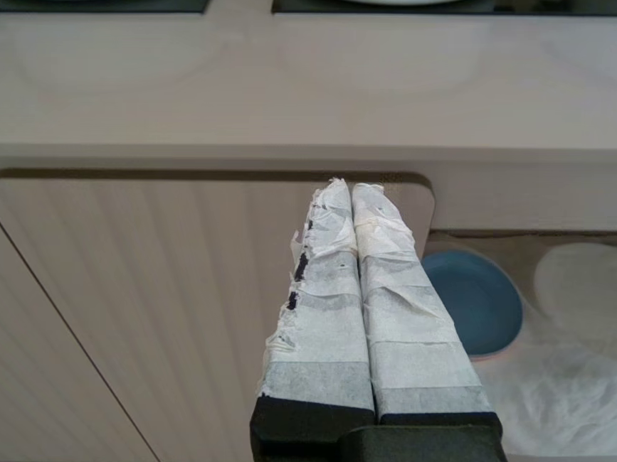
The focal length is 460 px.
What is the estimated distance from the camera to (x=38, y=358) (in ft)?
1.994

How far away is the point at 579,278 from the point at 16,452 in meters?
1.088

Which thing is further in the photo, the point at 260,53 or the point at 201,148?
the point at 260,53

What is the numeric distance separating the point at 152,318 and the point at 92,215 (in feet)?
0.525

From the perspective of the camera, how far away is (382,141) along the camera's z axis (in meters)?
0.366

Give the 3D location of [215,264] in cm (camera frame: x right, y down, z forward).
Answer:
(-9.2, 3.3, 46.0)

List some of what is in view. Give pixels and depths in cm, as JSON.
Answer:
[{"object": "cabinet door", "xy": [176, 308], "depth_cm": 51.5}]

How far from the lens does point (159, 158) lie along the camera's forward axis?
0.382 m

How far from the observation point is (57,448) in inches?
33.41

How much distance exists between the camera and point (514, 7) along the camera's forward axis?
1.853 feet

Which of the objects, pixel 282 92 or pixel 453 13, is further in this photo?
pixel 453 13

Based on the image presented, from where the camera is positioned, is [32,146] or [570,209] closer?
[32,146]

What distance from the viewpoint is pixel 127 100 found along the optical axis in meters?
0.418

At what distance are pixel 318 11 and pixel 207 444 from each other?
70.6cm

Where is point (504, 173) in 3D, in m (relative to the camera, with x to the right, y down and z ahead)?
(0.165, -0.049, 0.385)

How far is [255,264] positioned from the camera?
0.459m

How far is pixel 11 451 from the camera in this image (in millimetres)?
876

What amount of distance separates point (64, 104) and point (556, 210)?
1.492ft
